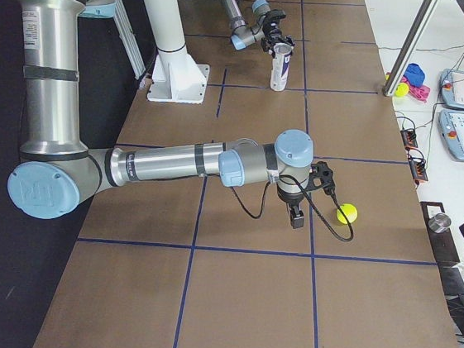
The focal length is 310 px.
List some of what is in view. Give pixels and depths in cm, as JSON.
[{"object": "small metal cup", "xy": [441, 222], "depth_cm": 108.4}, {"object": "blue cloth", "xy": [415, 75], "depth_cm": 164.8}]
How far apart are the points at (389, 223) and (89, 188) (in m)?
0.944
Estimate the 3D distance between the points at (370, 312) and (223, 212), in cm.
55.5
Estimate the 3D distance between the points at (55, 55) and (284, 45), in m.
0.987
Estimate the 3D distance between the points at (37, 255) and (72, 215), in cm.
20.3
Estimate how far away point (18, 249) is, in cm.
89.6
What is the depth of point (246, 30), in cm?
149.3
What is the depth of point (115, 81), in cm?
142.0
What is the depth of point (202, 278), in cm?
96.5
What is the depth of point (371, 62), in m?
1.585
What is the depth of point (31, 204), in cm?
57.2
